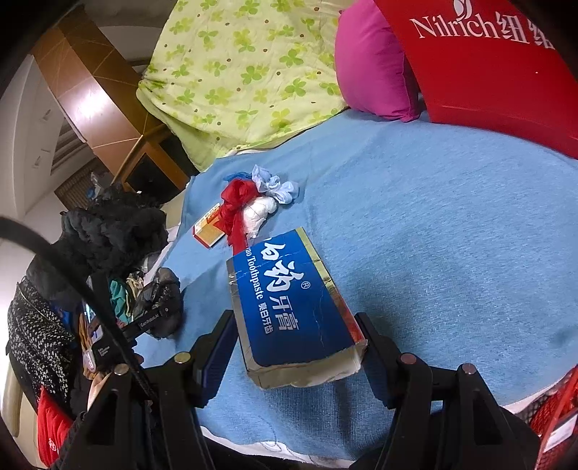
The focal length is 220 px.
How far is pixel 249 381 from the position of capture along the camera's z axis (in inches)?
6.93

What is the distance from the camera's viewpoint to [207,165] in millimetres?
1081

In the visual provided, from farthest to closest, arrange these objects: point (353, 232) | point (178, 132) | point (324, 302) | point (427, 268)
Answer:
point (178, 132), point (353, 232), point (427, 268), point (324, 302)

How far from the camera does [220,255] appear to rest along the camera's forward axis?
38.5cm

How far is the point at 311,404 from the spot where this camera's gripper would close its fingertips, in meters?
0.075

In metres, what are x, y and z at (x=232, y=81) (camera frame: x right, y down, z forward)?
(-0.274, -0.797, 0.763)

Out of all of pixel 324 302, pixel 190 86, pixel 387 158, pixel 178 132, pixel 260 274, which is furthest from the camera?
pixel 178 132

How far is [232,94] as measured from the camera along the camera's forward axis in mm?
800

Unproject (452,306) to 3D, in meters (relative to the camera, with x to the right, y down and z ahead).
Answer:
(0.115, 0.037, 0.125)

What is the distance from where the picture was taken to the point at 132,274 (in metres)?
0.641

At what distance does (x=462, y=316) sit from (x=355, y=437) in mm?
110

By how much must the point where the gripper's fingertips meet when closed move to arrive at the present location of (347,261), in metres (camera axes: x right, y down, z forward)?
(0.050, -0.031, 0.075)

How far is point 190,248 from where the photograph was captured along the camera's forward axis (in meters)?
0.512

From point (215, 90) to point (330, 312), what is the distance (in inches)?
44.24

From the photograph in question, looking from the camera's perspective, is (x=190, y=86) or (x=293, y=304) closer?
(x=293, y=304)

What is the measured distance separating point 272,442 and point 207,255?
14.03 inches

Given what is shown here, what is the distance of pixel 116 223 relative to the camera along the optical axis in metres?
0.564

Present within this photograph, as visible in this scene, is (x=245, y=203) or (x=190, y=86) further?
(x=190, y=86)

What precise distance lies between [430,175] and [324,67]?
824 millimetres

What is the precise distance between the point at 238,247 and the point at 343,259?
0.150m

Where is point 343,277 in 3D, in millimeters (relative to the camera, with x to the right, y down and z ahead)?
(46, 20, 195)

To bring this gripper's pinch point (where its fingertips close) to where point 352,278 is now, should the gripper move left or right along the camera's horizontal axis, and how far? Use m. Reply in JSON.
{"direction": "right", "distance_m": 0.051}

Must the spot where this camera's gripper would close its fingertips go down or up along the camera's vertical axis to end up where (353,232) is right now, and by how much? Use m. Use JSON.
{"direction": "up", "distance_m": 0.060}

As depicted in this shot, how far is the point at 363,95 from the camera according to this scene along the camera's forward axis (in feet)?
1.260

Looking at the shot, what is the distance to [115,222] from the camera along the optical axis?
1.849ft

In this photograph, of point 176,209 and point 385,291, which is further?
point 176,209

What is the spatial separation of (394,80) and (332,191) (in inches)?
10.99
